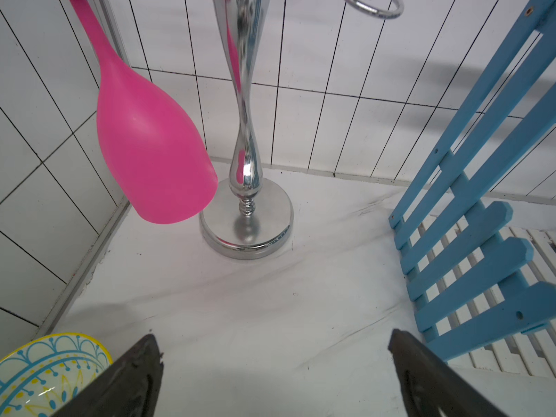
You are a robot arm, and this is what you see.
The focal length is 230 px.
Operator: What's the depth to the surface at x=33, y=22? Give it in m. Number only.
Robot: 0.247
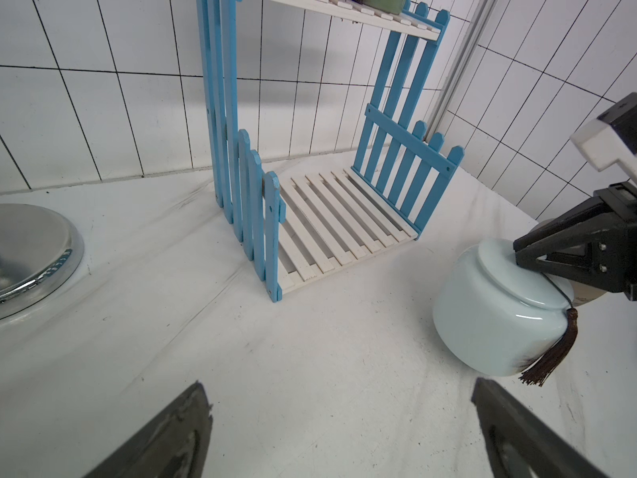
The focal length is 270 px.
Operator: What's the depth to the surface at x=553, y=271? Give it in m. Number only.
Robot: 0.241
